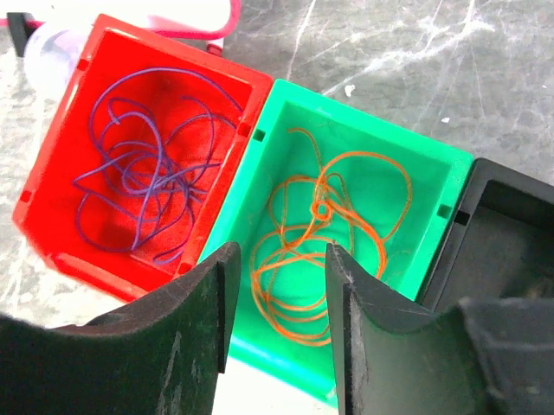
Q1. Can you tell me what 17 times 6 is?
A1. 17 times 6 is 102.

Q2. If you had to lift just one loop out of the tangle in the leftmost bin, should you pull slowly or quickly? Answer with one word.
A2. Slowly

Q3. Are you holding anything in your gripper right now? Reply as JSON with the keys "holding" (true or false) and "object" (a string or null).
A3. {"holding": false, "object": null}

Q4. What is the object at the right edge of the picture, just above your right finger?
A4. It is a black bin, only partly in view.

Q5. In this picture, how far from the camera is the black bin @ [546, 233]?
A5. Estimated at 25.9 centimeters.

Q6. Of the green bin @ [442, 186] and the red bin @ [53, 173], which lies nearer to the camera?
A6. The green bin, I think.

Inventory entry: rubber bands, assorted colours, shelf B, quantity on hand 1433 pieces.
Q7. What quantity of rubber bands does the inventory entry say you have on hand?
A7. The entry lists 1433 pieces on hand.

